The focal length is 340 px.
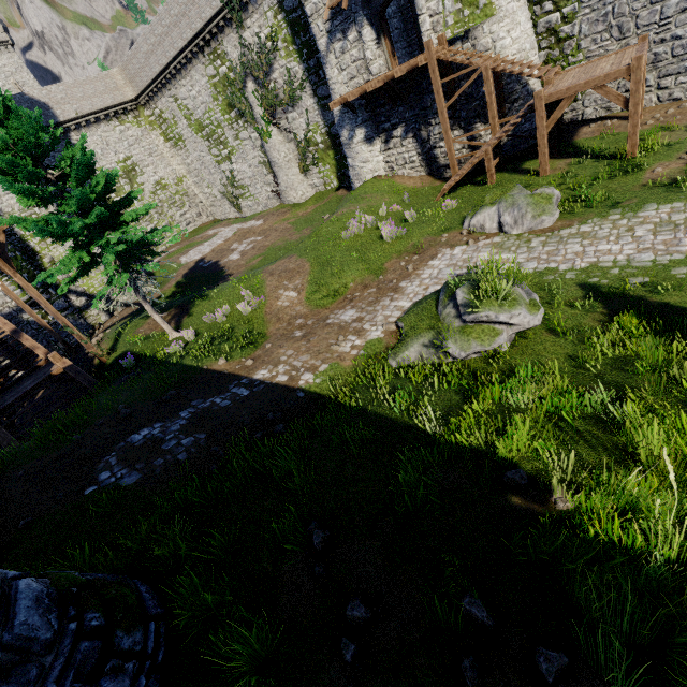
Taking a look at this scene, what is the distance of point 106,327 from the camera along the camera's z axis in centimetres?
2259

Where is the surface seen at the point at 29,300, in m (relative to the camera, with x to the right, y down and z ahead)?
(-19.75, -2.73, 21.61)

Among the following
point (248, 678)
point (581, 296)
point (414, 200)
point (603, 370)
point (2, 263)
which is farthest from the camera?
point (414, 200)

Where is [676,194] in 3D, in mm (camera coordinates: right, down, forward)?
(10272, -4582, 10586)

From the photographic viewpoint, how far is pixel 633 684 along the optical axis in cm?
307

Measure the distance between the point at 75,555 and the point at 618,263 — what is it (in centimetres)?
1368

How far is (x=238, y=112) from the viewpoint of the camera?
29.8 metres

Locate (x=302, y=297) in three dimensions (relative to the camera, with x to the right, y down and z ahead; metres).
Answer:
(-1.82, -2.01, 15.11)

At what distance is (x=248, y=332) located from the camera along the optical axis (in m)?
14.6

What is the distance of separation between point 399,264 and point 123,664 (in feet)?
45.6

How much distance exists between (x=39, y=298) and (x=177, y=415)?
1008cm

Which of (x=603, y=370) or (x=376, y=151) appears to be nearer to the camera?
(x=603, y=370)

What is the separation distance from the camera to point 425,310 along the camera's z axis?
10.5 m

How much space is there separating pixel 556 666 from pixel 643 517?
6.79ft

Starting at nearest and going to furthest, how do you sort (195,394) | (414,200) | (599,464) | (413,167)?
(599,464) → (195,394) → (414,200) → (413,167)

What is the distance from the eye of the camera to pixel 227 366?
12.5m

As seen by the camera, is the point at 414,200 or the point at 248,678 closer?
the point at 248,678

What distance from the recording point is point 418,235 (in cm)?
1598

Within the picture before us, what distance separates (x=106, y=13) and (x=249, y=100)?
87.6 meters

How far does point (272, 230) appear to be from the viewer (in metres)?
28.1

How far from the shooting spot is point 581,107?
17.6m

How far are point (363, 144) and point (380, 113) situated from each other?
1968mm

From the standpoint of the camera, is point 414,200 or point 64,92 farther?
point 64,92
